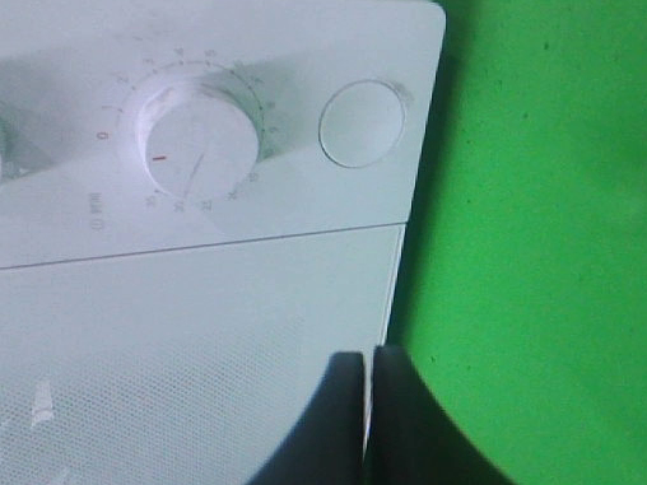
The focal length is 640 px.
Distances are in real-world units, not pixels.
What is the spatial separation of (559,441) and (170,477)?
0.179m

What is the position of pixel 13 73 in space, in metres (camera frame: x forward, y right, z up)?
(0.189, -0.089, 0.049)

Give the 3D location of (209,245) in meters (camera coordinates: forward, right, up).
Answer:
(0.240, -0.042, -0.001)

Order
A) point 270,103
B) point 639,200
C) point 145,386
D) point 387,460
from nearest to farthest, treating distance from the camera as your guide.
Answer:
point 387,460
point 639,200
point 270,103
point 145,386

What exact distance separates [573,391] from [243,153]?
0.130m

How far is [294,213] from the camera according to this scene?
0.798ft

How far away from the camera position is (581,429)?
0.199 metres

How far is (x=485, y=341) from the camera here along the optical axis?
0.796 feet

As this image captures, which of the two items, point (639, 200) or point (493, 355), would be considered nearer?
point (639, 200)

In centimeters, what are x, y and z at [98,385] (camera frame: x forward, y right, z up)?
(26.1, -8.9, -5.6)

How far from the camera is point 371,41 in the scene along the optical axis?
21.6 cm

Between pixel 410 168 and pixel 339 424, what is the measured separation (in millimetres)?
172

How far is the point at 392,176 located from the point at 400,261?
6.4 centimetres

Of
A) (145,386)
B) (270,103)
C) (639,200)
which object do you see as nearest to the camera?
(639,200)

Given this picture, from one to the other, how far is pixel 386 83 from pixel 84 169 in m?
0.106

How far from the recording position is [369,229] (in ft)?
0.853

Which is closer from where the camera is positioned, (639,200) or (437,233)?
(639,200)

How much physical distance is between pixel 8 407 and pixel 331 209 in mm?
144

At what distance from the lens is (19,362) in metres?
0.244

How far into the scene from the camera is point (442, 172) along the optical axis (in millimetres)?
264

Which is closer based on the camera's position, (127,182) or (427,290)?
(127,182)

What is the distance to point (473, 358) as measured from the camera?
0.251 m

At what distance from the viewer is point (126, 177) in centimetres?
21.5
